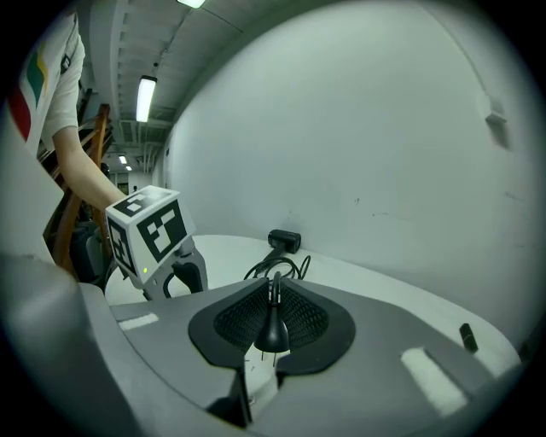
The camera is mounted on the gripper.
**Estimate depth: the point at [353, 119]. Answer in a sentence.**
That's 32.3cm.

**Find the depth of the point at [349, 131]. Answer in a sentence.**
It's roughly 34.2cm from the lens.

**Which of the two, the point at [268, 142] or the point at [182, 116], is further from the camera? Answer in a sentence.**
I'd go with the point at [182, 116].

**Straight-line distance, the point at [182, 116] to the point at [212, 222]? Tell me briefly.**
Close to 179.5cm.

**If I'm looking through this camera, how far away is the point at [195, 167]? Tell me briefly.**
108.9cm.

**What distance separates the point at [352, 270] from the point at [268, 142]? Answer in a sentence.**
It's about 60.8cm.

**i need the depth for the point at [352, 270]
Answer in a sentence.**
The point at [352, 270] sits about 36.1cm away.

